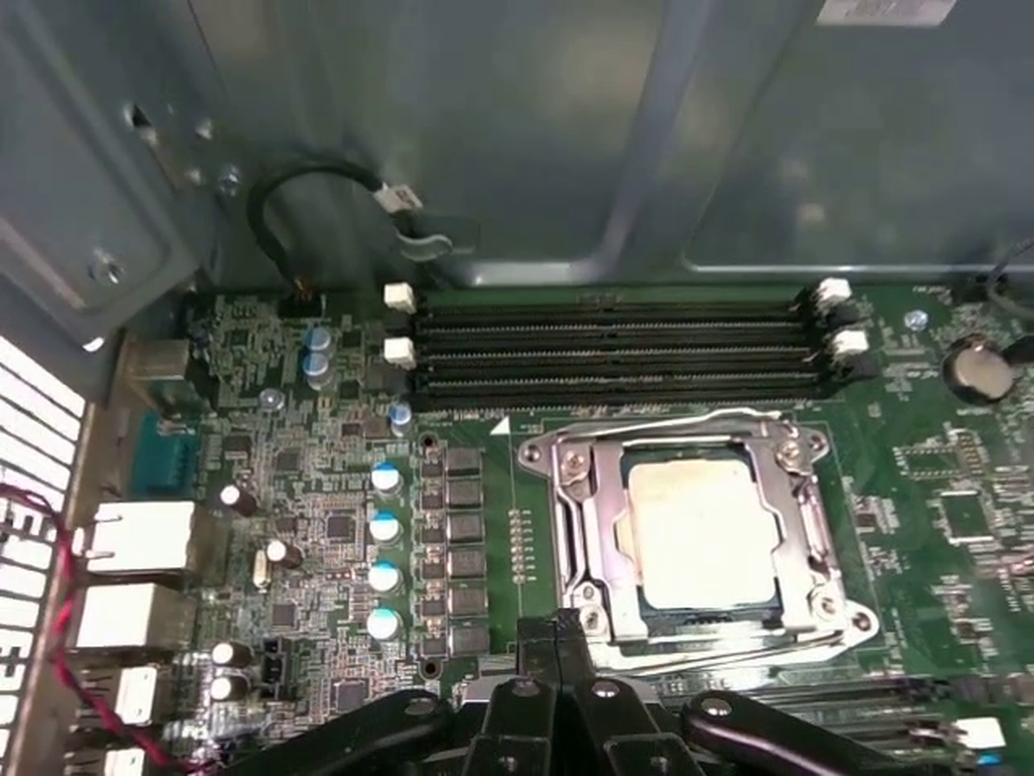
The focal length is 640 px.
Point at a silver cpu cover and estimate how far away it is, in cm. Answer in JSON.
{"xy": [698, 558], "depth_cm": 18.5}
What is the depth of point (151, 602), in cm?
15.2
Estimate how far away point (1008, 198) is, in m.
0.203
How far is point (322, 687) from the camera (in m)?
0.171
